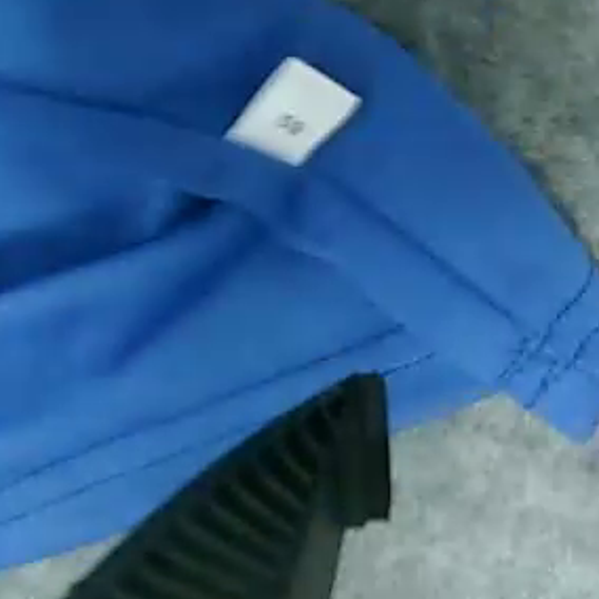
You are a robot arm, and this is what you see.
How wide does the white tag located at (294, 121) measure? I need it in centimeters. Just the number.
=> 1.3
